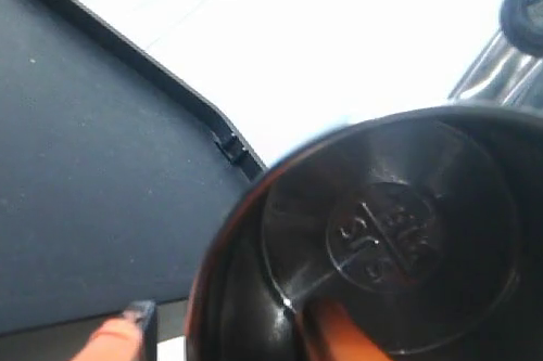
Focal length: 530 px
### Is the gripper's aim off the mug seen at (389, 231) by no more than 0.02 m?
No

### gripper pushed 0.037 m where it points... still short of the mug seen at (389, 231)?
No

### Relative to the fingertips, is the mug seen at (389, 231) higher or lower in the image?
Higher

